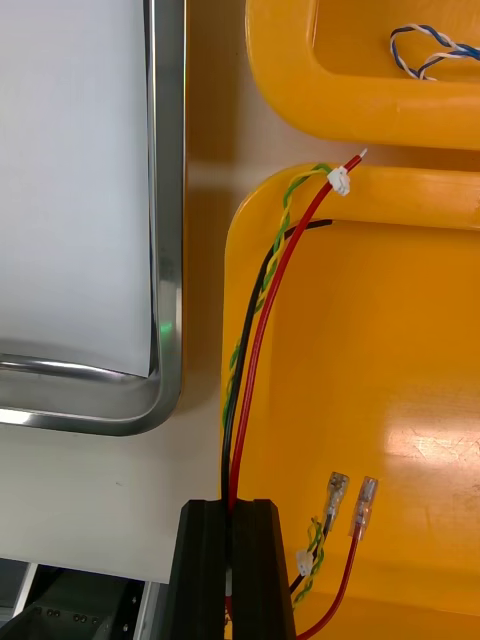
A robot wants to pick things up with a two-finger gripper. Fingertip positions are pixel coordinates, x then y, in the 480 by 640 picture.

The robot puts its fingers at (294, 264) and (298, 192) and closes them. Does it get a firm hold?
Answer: No

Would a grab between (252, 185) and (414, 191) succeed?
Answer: No

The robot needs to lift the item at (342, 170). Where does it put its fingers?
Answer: [[270, 185], [348, 246]]

